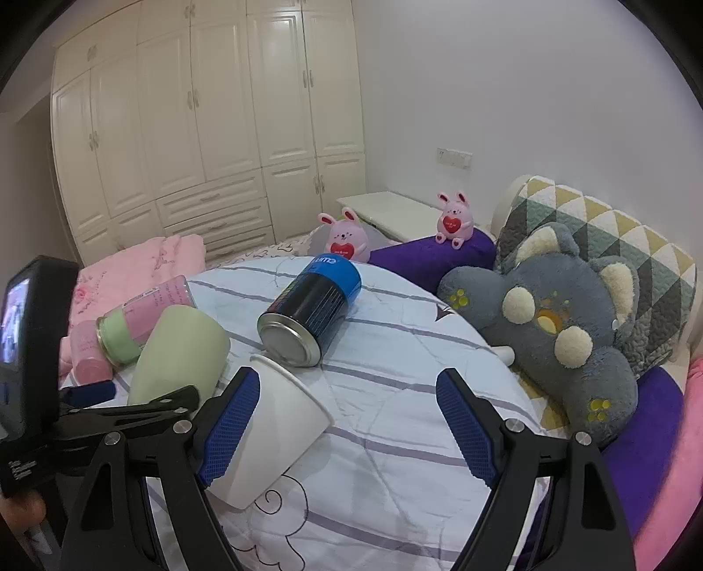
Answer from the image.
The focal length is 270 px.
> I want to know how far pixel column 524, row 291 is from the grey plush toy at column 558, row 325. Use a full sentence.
Pixel column 524, row 291 and the grey plush toy at column 558, row 325 sit about 4.9 inches from each other.
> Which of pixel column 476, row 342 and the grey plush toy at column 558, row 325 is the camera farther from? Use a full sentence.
For pixel column 476, row 342 versus the grey plush toy at column 558, row 325, the deeper object is the grey plush toy at column 558, row 325.
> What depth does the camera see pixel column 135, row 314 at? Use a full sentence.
The range from the camera to pixel column 135, row 314 is 9.4 inches.
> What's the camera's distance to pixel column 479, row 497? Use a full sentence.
The depth of pixel column 479, row 497 is 5.0 inches.
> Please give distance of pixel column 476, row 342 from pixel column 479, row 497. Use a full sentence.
The real-world distance between pixel column 476, row 342 and pixel column 479, row 497 is approximately 6.2 inches.
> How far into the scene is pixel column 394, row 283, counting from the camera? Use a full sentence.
The distance from the camera to pixel column 394, row 283 is 13.7 inches.
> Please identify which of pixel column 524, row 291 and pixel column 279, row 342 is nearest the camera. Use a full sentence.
Weighing pixel column 524, row 291 against pixel column 279, row 342 for camera distance, the nearer is pixel column 279, row 342.
